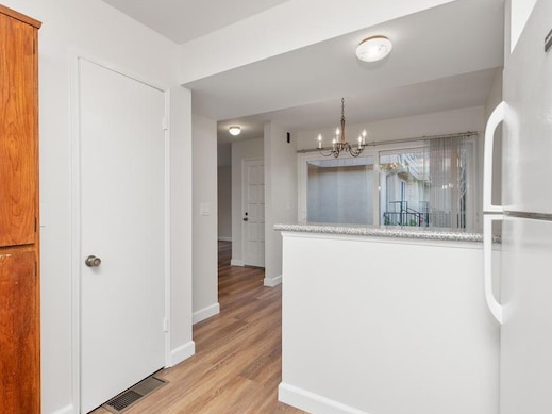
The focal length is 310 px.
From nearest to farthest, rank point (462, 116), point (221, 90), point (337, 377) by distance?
1. point (337, 377)
2. point (221, 90)
3. point (462, 116)

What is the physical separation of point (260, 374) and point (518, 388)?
1.75 metres

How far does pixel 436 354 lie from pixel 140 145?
2165 millimetres

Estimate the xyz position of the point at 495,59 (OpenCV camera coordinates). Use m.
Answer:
(1.43, -0.97, 2.11)

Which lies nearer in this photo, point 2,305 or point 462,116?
point 2,305

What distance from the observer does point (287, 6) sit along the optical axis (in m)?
1.93

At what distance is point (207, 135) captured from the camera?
343 centimetres

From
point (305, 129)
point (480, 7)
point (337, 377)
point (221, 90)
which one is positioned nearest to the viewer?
point (480, 7)

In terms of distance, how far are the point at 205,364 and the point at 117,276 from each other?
3.48 ft

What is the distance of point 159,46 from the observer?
7.43 feet

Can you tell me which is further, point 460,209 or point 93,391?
point 460,209

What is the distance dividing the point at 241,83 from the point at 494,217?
1.91m

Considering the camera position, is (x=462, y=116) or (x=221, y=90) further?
(x=462, y=116)

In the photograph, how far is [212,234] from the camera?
11.8 feet

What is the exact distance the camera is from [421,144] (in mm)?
4655

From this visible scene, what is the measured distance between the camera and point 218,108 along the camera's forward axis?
3.06 m

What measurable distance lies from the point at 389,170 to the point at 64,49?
4.50 meters

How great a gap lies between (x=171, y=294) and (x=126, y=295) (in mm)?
424

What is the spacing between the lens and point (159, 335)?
7.48 feet

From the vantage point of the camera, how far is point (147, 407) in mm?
1880

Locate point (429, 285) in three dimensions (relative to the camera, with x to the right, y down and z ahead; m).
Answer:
(0.76, 0.39, 1.59)

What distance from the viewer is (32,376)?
1.20 m

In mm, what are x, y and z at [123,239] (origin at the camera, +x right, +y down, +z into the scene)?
(-1033, 222, 1994)
